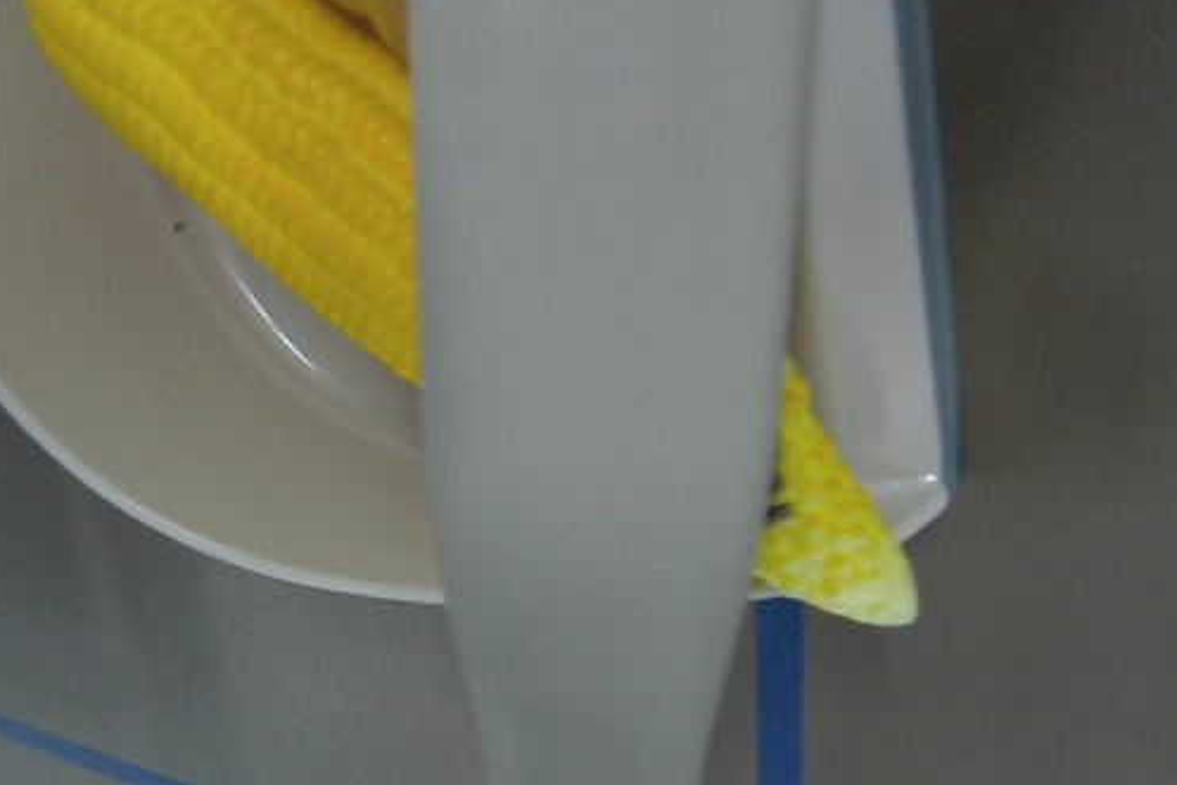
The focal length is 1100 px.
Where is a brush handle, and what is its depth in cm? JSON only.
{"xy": [611, 81], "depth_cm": 8.9}
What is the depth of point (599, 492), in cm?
10.0
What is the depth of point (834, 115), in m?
0.163
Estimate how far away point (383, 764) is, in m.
0.311
